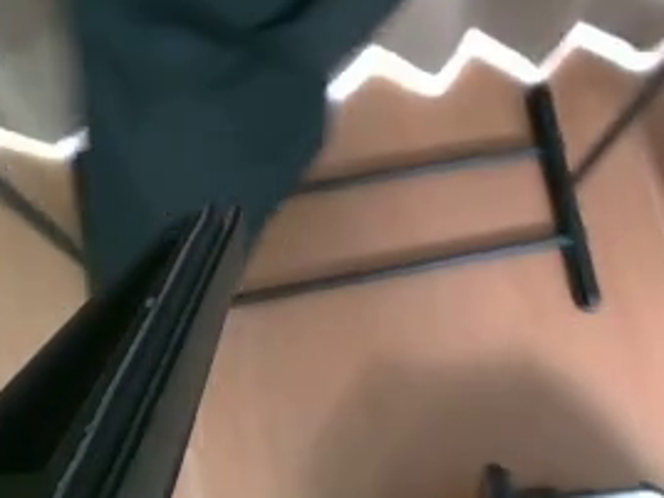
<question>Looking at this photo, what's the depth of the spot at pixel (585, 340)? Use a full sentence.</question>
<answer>In camera coordinates, the spot at pixel (585, 340) has a depth of 128.8cm.</answer>
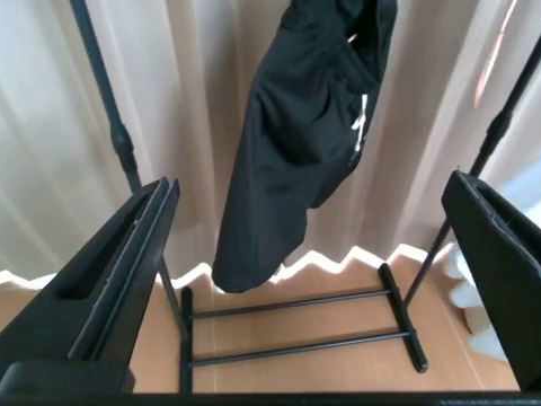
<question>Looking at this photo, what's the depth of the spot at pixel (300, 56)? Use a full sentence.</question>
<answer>In camera coordinates, the spot at pixel (300, 56) has a depth of 47.0cm.</answer>
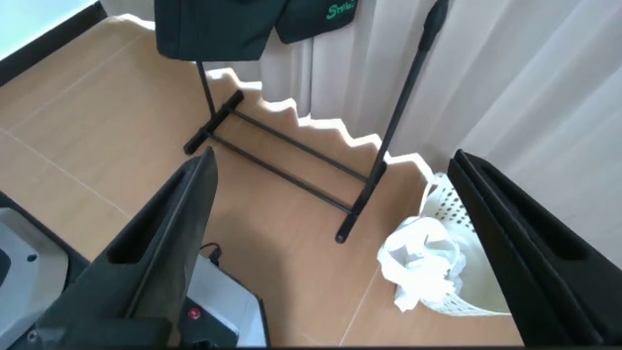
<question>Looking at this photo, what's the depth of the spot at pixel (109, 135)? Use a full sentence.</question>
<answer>In camera coordinates, the spot at pixel (109, 135) has a depth of 141.1cm.</answer>
